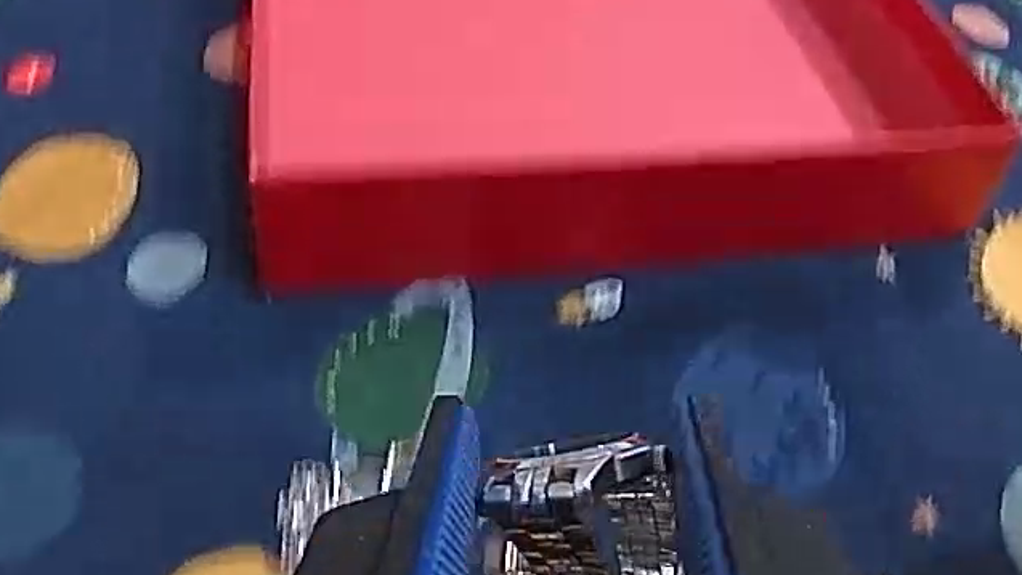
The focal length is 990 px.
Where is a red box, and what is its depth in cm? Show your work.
Location: (547, 97)
Edge pixels: (251, 47), (958, 47)
Size in pixels = 958 - 251 = 707 px
Actual size ≈ 25.9 cm
Distance = focal length · actual size / size in pixels = 990 · 25.9 / 707 = 36.3 cm
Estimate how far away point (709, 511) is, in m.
0.09
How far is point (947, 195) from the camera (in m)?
0.31
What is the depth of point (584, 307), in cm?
28.3
